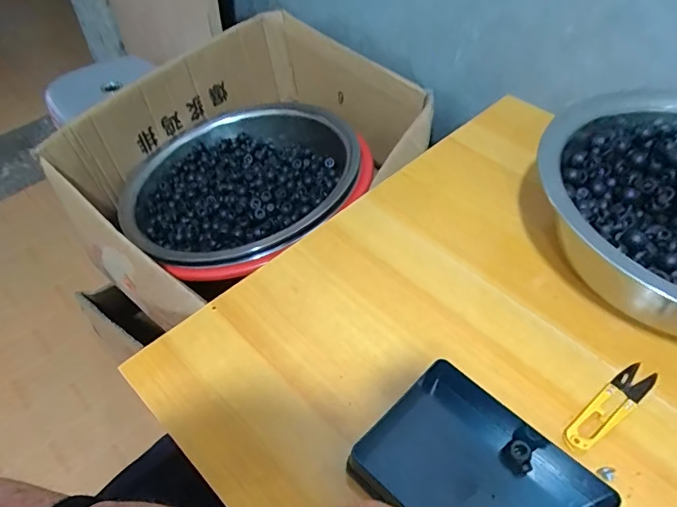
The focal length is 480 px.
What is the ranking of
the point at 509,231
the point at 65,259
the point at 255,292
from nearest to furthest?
the point at 255,292 → the point at 509,231 → the point at 65,259

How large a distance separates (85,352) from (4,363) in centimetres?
16.3

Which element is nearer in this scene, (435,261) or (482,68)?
(435,261)

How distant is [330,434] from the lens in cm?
36.4

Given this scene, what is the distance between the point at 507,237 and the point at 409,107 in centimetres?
32.5

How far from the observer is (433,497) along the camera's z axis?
327mm

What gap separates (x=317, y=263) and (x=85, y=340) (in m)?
0.697

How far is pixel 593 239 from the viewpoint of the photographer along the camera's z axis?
0.402 meters

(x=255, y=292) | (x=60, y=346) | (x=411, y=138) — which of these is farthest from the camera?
(x=60, y=346)

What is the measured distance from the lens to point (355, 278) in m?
0.458

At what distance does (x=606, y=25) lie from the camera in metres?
0.550

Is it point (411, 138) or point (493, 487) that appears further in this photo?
point (411, 138)

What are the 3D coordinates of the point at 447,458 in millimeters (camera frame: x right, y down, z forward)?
(78, 148, 343)

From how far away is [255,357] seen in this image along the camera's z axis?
399 mm

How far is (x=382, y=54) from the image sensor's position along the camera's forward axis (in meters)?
0.793

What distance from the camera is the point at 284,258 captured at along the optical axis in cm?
46.9

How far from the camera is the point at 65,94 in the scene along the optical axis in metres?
1.029

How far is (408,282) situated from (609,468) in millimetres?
213

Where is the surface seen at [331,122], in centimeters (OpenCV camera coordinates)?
(-1.1, -18.0, 67.9)

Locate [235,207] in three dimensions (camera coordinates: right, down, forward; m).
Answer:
(-0.136, -0.060, 0.628)

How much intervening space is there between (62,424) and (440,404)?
2.511 feet

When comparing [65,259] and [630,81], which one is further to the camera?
[65,259]

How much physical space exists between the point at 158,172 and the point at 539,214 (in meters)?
0.530
